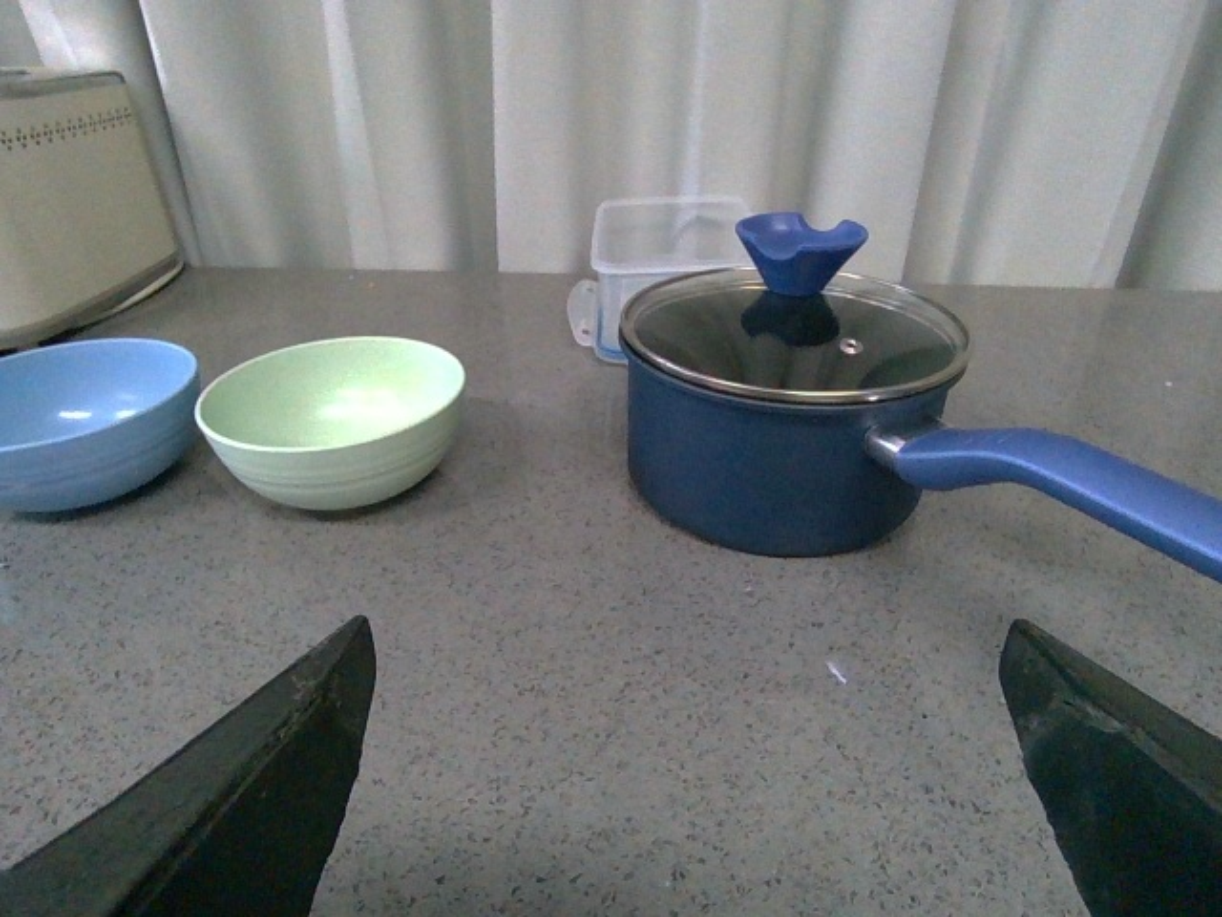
1. Would you say the green bowl seen at column 340, row 421 is wider than 270 mm? Answer yes or no.
no
2. In this image, which is closer: the blue bowl seen at column 90, row 457 or the long blue handle seen at column 1142, row 505? Answer in a sentence.
The nearer to the camera, of the blue bowl seen at column 90, row 457 and the long blue handle seen at column 1142, row 505, is the long blue handle.
3. How far does the green bowl seen at column 340, row 421 lie from the point of view of this shot in millimetres? Roughly is fine. Answer in a sentence.
The picture puts the green bowl seen at column 340, row 421 at a depth of 441 mm.
